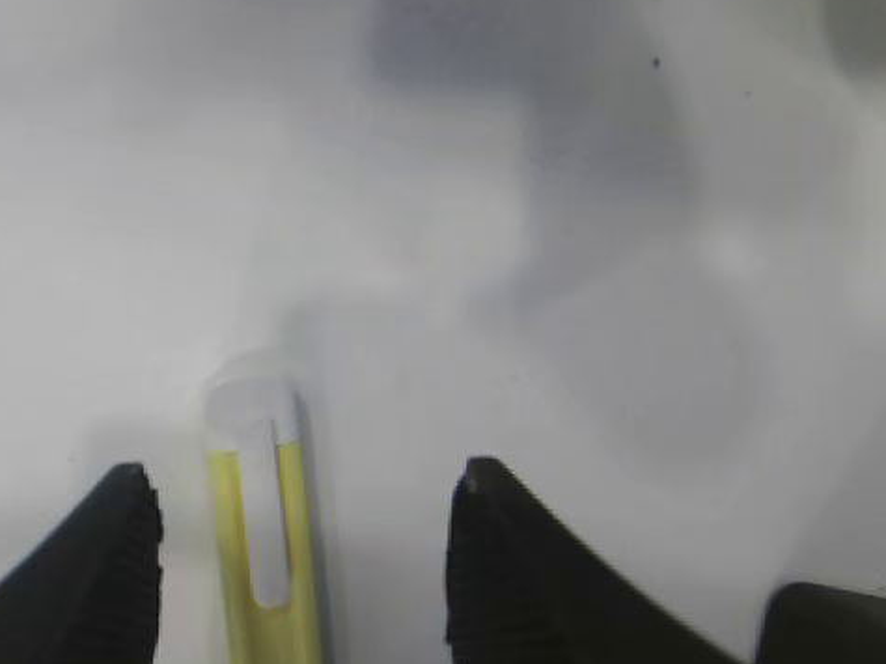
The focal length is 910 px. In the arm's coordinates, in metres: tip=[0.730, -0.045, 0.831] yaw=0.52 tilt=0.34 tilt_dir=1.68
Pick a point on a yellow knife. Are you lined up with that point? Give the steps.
Yellow knife: at (269, 610)
Where the gripper would land: (270, 427)
Error right in the image ~ 0.000 m
Error up in the image ~ -0.029 m
Image right, in the arm's axes = (cos(yaw), sin(yaw)) = (cos(0.52), sin(0.52)) = (0.868, 0.497)
Image up, in the arm's axes = (-sin(yaw), cos(yaw)) = (-0.497, 0.868)
Move = error right * image right + error up * image up = 0.000 * (0.868, 0.497) + (-0.029) * (-0.497, 0.868) = (0.014, -0.025) m
Goal = tip + move = (0.730, -0.045) + (0.014, -0.025) = (0.744, -0.070) m
Length of the move = sqrt(0.014**2 + (-0.025)**2) = 0.029 m
Lined up (within 0.02 m)? 0.029 >= 0.02, so no
